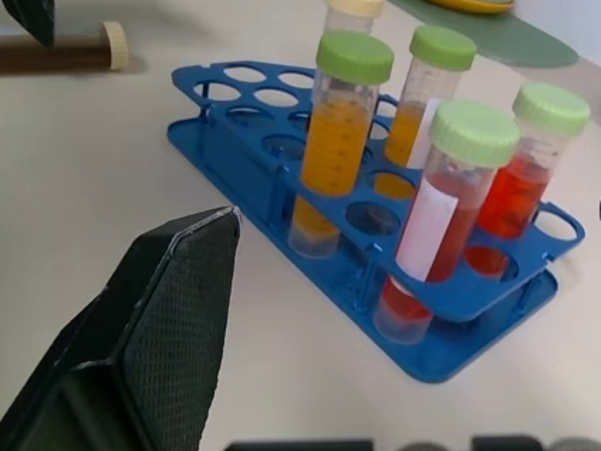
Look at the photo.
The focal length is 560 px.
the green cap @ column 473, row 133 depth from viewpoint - 0.209 metres.
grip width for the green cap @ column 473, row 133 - 0.031 metres.
